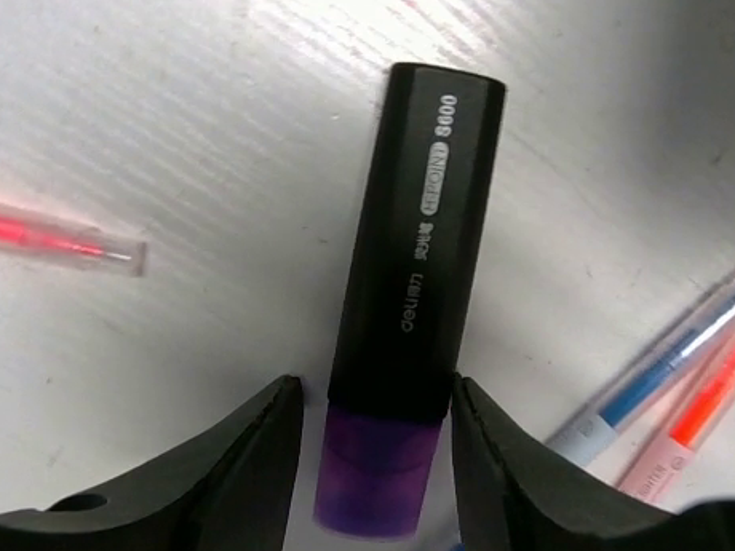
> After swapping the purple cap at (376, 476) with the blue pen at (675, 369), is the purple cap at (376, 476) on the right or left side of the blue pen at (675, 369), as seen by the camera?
Right.
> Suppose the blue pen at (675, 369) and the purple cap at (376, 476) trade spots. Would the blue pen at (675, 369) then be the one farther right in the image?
No.
